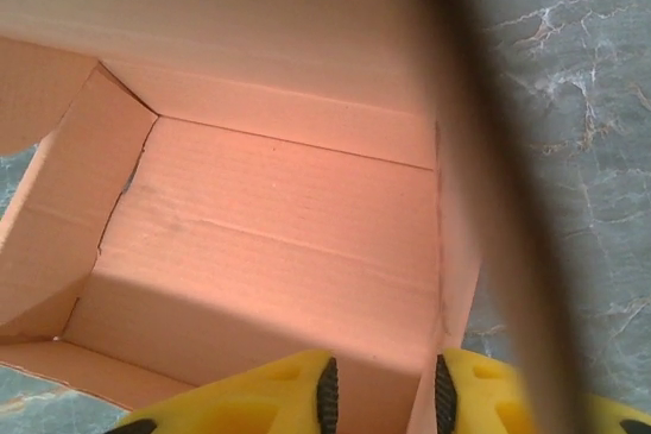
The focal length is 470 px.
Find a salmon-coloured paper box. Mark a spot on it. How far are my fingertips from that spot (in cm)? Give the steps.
Where the fingertips would meet: at (386, 369), depth: about 9.3 cm
Salmon-coloured paper box: at (233, 203), depth: about 19.4 cm
Forward = object depth - fingertip depth = 19.4 - 9.3 = 10.1 cm
Right of the fingertips: about -6.4 cm
Down from the fingertips: about -3.1 cm
Straight-line distance = sqrt(forward^2 + right^2 + down^2) = sqrt(10.1^2 + (-6.4)^2 + (-3.1)^2) = 12.4 cm
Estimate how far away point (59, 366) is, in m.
0.170
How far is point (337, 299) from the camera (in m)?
0.181
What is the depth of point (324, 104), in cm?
16.7
